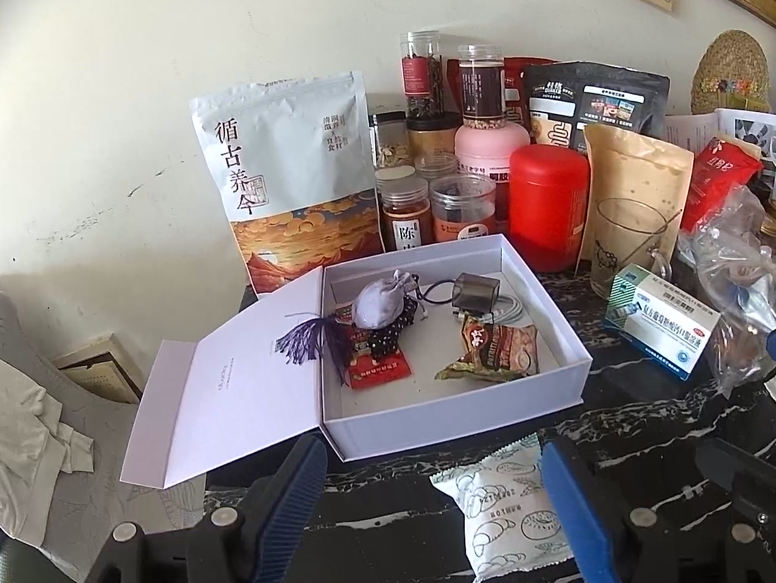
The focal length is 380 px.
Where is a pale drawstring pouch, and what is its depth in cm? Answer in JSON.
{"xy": [382, 304], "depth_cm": 35.6}
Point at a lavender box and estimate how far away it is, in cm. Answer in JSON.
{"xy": [452, 399], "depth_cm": 27.9}
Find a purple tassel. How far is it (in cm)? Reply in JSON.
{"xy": [307, 341], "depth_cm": 33.2}
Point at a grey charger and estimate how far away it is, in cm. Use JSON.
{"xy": [473, 295], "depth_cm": 38.7}
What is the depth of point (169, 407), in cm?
36.5
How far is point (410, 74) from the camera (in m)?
0.440
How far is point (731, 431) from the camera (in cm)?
28.0
